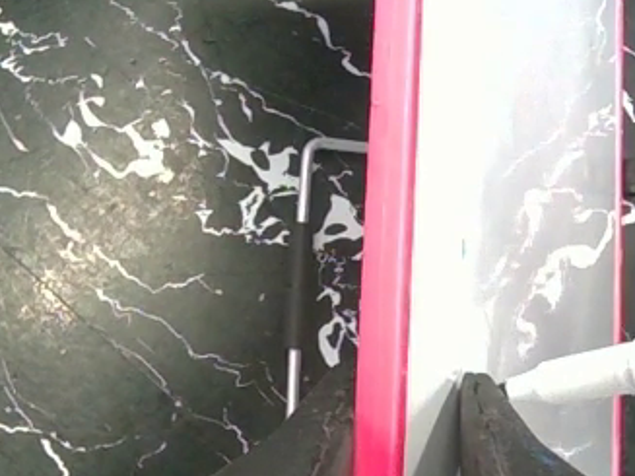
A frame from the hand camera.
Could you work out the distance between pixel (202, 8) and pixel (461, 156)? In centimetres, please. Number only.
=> 24.6
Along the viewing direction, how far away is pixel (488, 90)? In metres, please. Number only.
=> 0.157
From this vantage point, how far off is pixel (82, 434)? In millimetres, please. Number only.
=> 334
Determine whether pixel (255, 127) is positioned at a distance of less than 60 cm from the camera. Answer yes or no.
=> yes
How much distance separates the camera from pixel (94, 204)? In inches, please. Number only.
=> 13.6
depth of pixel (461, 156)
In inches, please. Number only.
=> 5.5
